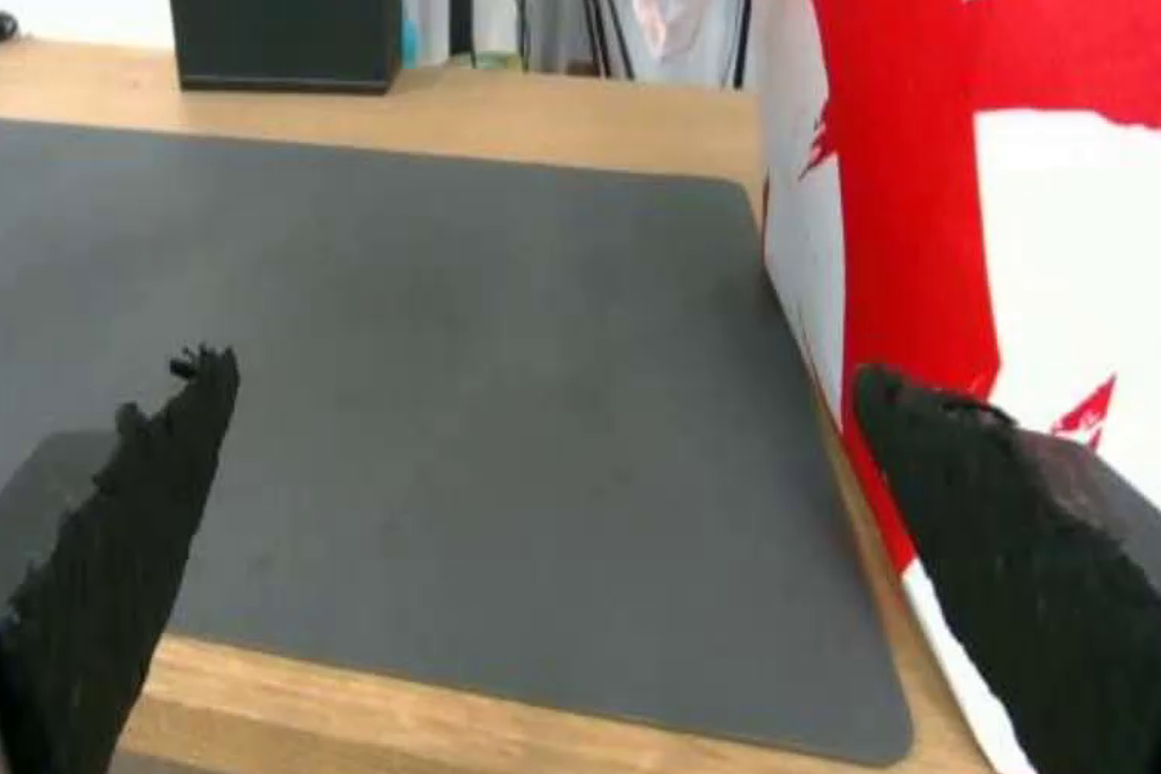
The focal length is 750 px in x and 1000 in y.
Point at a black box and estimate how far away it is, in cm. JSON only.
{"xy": [270, 13], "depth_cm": 69.0}
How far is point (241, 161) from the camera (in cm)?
56.0
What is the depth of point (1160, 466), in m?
0.175
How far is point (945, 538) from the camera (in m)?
0.102
